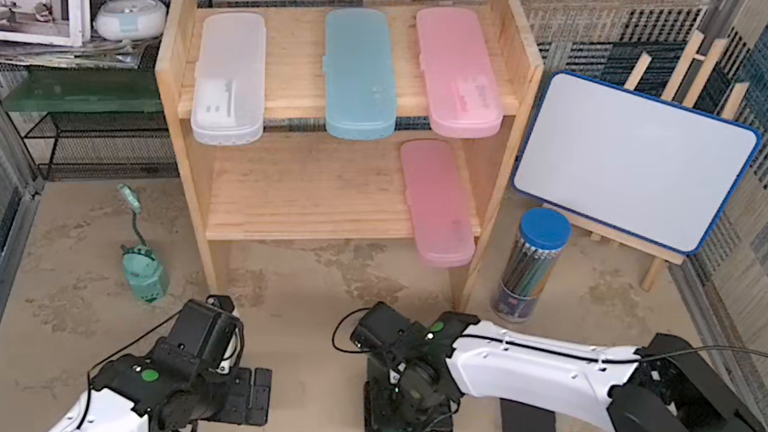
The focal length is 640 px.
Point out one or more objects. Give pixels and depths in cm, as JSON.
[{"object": "white translucent pencil case", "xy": [230, 77], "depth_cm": 70.2}, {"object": "wooden two-tier shelf", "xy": [328, 124], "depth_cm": 66.2}, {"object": "whiteboard on wooden easel", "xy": [575, 162], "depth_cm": 96.7}]
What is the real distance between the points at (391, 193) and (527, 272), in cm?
22.8
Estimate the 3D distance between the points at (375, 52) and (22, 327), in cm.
70.7
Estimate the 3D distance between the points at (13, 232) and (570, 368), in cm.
103.2
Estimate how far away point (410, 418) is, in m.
0.789
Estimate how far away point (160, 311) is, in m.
1.038
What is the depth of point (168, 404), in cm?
58.5
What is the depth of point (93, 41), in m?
0.890
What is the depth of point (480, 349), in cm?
61.9
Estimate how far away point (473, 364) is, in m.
0.616
